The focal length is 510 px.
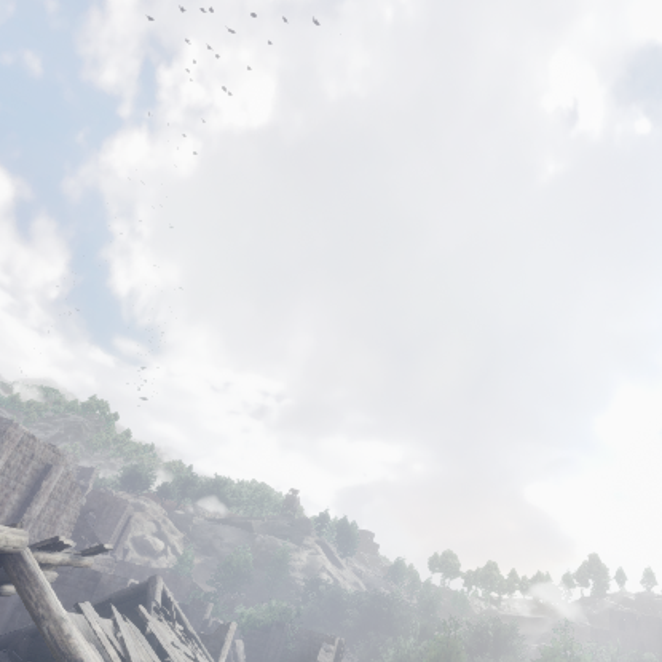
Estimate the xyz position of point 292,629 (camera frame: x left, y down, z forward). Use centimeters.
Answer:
(272, 2406, 4032)

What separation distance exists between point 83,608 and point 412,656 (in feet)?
166

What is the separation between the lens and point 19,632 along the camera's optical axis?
16503 millimetres

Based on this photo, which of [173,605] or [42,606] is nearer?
[42,606]

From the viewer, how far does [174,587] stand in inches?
2261

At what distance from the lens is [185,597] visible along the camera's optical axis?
187 ft

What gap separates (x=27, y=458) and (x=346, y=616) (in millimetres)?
57724

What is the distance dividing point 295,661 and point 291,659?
40 cm

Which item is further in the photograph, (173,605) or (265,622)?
(265,622)

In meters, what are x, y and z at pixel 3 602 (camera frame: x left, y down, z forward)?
(14.88, 12.77, 25.05)

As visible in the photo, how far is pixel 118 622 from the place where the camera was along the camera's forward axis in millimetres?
11679

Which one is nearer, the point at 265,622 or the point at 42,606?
the point at 42,606

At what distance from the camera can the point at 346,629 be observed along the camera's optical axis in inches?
2861

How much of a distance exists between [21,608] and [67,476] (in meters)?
11.8

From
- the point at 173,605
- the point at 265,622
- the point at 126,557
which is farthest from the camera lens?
the point at 126,557

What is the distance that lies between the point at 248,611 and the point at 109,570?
1208 cm

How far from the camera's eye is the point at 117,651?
34.4 feet

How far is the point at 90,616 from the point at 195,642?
24.9 feet

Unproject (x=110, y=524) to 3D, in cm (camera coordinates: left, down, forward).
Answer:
(2389, 2193, 5914)

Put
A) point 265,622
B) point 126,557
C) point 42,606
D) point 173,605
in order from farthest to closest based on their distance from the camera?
1. point 126,557
2. point 265,622
3. point 173,605
4. point 42,606

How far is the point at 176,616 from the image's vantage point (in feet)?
56.6

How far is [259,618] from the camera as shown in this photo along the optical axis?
137 feet

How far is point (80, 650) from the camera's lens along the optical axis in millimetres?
9023
